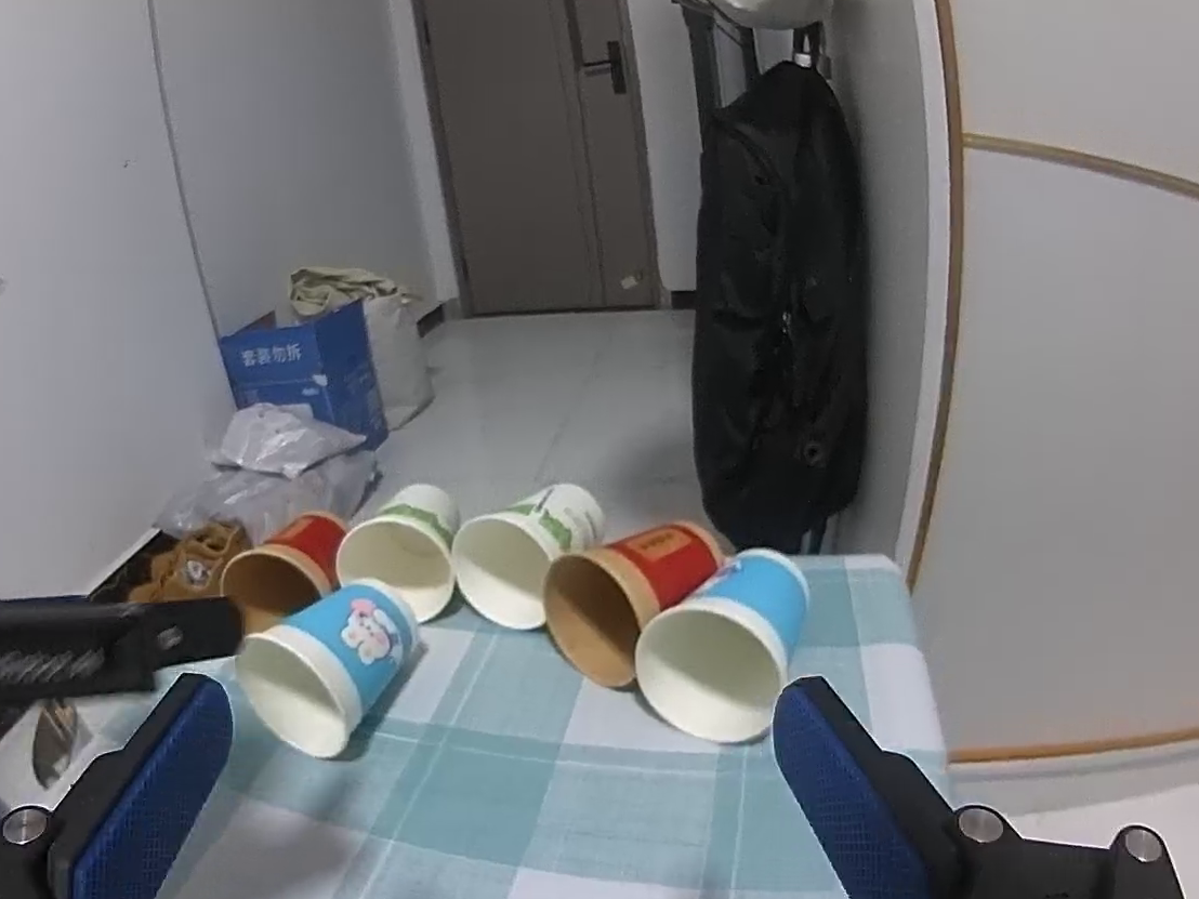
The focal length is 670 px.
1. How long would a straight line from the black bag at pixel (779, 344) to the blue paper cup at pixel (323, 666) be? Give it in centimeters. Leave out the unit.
45
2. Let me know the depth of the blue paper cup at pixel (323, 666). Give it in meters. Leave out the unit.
0.29
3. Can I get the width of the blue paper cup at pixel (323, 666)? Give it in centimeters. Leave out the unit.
6
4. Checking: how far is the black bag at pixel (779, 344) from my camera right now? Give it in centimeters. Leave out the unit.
53
